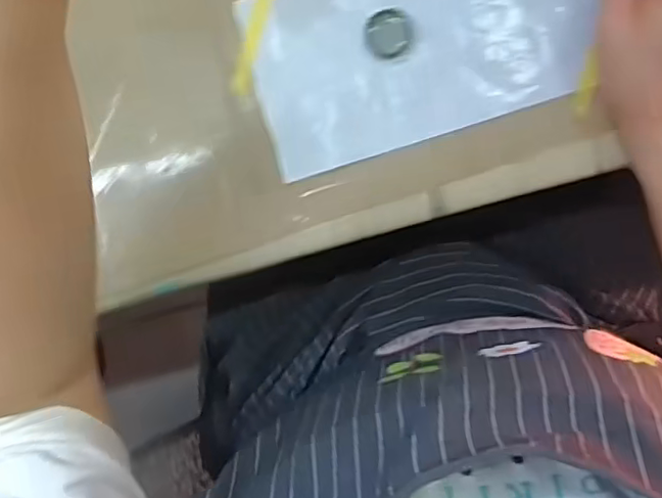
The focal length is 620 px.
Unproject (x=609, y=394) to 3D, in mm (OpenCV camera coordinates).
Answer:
(129, 67, 287)

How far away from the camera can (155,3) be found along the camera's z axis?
398mm

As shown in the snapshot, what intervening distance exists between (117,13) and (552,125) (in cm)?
28.4

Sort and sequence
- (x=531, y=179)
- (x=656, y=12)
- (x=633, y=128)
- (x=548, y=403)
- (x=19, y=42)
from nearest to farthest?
(x=19, y=42)
(x=548, y=403)
(x=656, y=12)
(x=633, y=128)
(x=531, y=179)

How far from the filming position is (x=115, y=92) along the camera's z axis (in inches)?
15.90

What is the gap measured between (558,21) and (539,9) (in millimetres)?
14

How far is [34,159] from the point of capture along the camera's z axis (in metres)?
0.22

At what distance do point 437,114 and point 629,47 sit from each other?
11.4 centimetres

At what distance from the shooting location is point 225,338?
21.69 inches

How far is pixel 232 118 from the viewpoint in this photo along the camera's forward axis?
1.341ft

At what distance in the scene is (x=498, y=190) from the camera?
1.316 ft

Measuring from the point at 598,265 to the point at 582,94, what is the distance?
1.121ft

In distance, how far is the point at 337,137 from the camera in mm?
402

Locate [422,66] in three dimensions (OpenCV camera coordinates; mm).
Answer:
(58, -115, 390)

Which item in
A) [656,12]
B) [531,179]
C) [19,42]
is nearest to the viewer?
[19,42]

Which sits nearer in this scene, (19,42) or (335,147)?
(19,42)

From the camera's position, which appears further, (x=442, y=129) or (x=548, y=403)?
(x=442, y=129)

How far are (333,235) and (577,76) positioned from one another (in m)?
0.18

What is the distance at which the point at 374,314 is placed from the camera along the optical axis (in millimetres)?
493

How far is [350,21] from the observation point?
0.39m

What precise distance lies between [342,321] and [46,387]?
248mm

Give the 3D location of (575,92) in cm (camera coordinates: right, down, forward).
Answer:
(15.3, -9.8, 38.3)

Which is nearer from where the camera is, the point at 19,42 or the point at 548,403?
the point at 19,42
